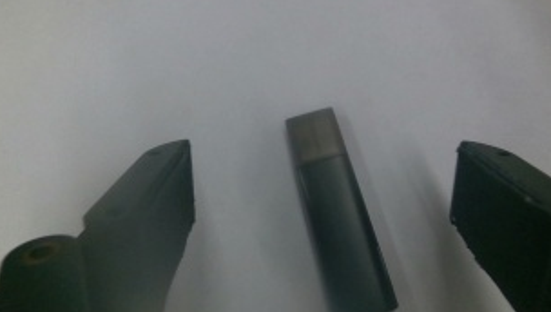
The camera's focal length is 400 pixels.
The scene depth at the small dark flat stick at (339, 214) is 12 cm.
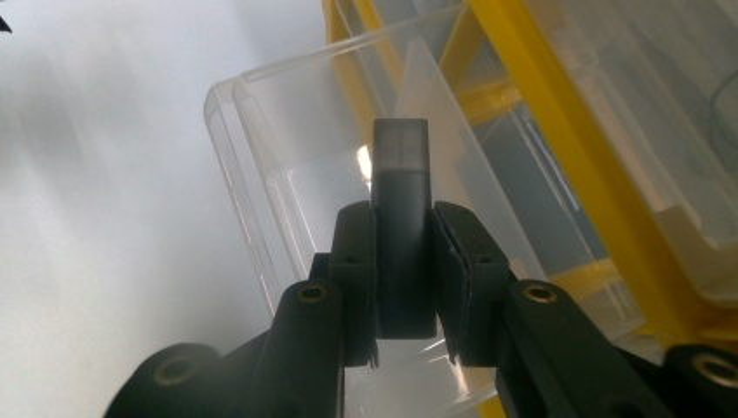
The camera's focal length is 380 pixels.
The scene depth at the surface at (37, 303) is 28 cm.
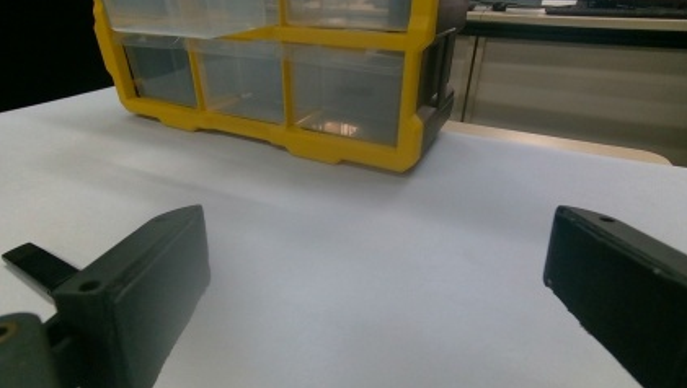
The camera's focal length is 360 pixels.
The scene depth at the cabinet at (276, 72) is 34 cm.
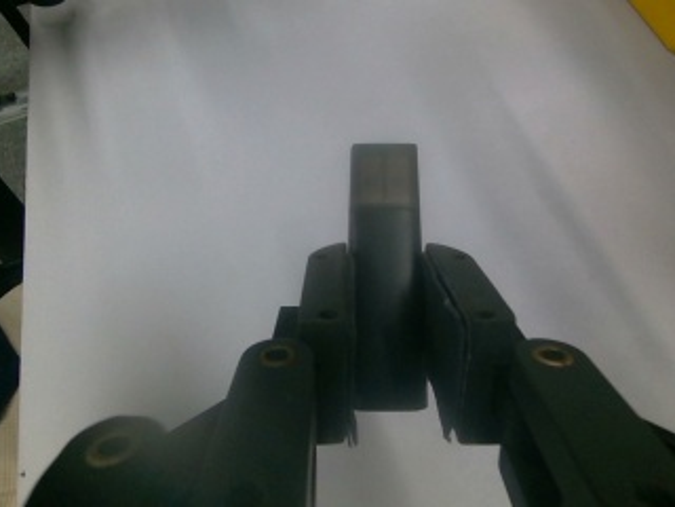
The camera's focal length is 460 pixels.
The scene depth at the small dark block at (384, 243) is 10 cm.
